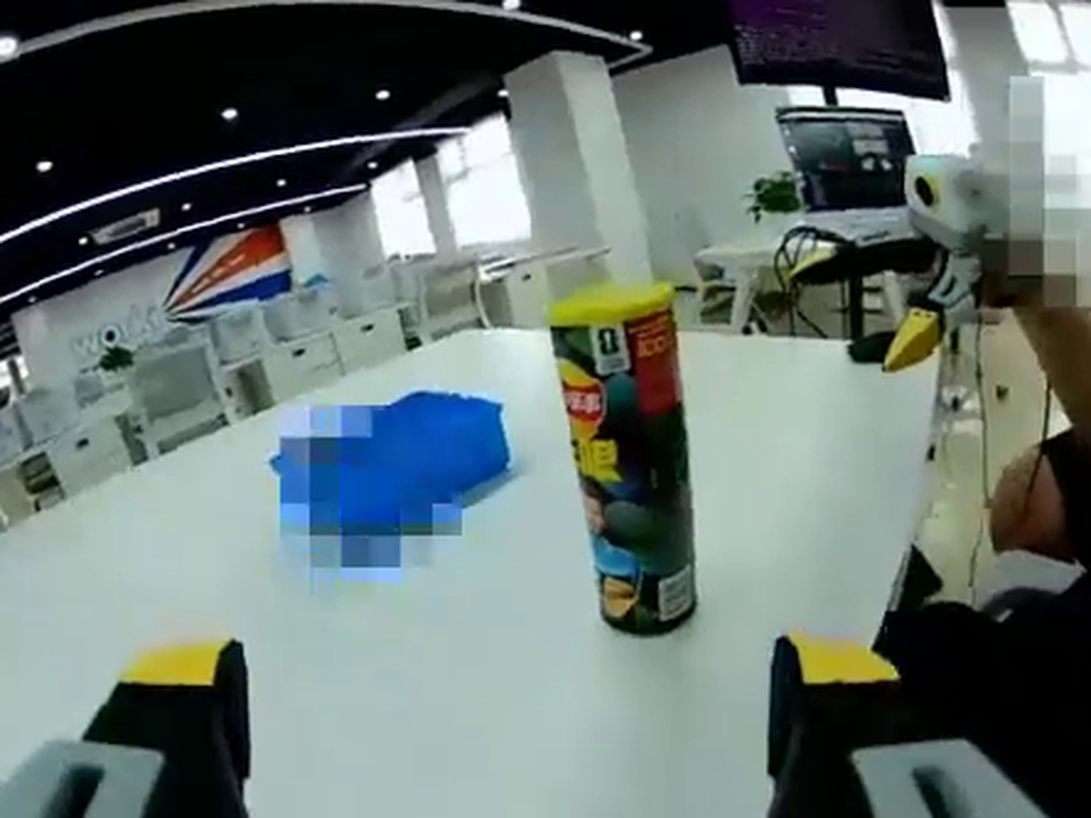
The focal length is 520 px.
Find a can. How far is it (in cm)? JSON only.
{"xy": [615, 330], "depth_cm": 24.1}
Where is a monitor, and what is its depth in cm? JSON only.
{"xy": [848, 155], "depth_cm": 78.9}
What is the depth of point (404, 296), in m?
2.906
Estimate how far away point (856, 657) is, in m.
0.085
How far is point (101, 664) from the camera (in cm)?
32.2
